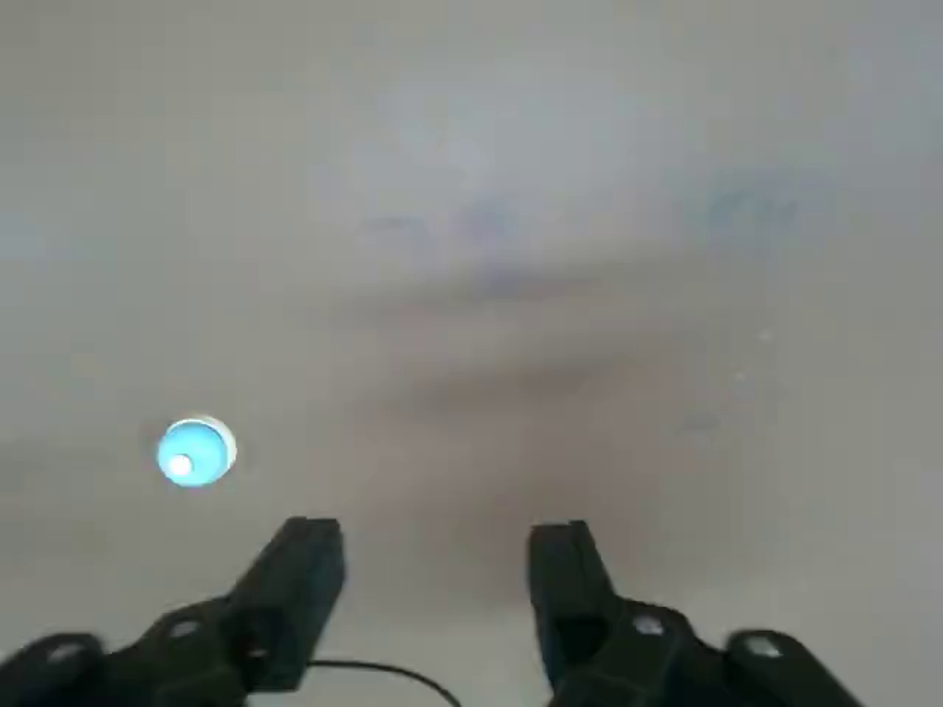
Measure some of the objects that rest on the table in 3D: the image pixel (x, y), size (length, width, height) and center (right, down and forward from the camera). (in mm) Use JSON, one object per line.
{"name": "blue round cap", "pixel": [190, 452], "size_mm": [56, 53, 39], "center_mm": [-243, 87, 507]}

